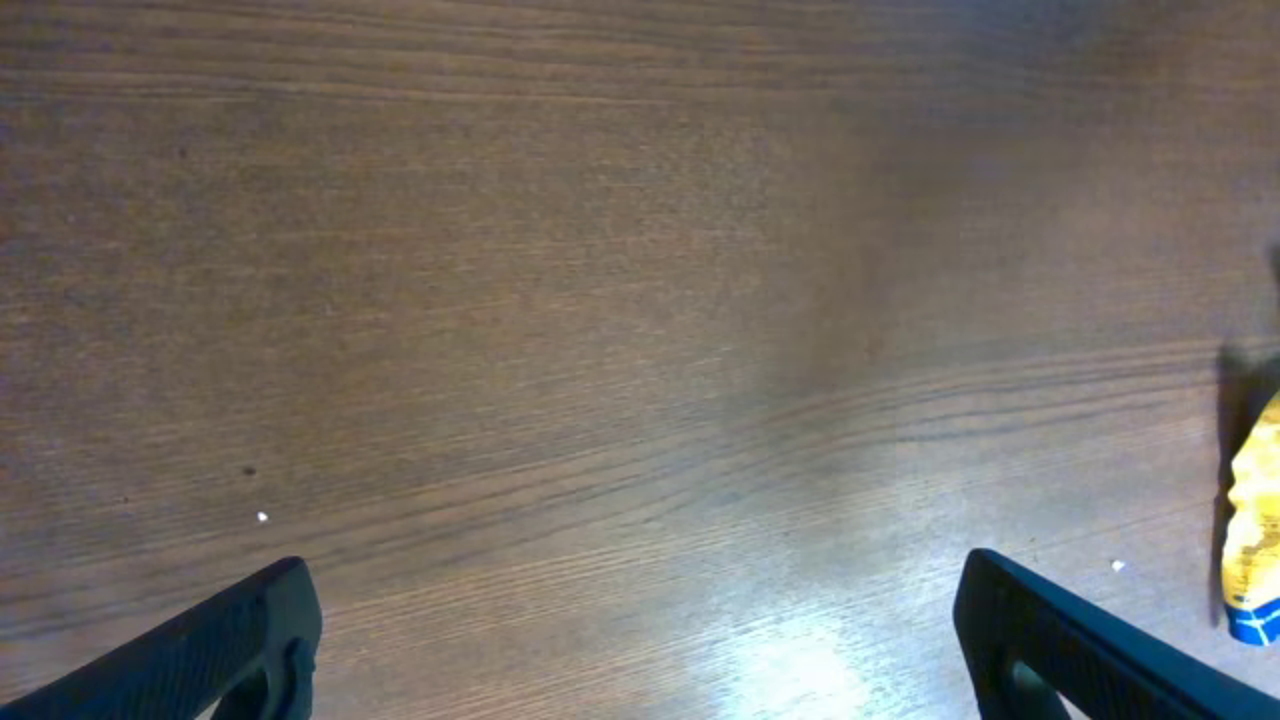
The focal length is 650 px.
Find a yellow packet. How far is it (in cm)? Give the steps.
Position in the image: (1251, 551)
Endpoints: (1251, 433), (1251, 643)
Size in the image = 643 − 433 = 210 px
True size ≈ 13.5 cm
Depth = focal length × true size ÷ size in the image = 650 × 13.5 ÷ 210 = 41.8 cm
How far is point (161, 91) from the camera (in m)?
0.206
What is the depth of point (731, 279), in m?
0.278
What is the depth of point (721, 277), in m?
0.277
